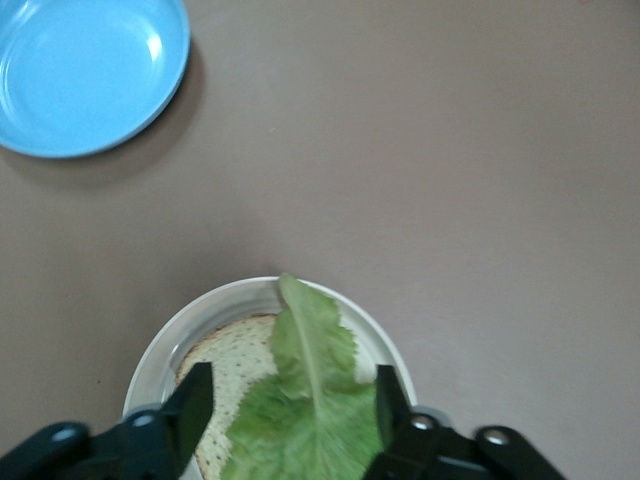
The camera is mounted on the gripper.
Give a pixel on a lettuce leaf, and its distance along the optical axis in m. (312, 395), 0.255 m
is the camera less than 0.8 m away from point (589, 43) Yep.
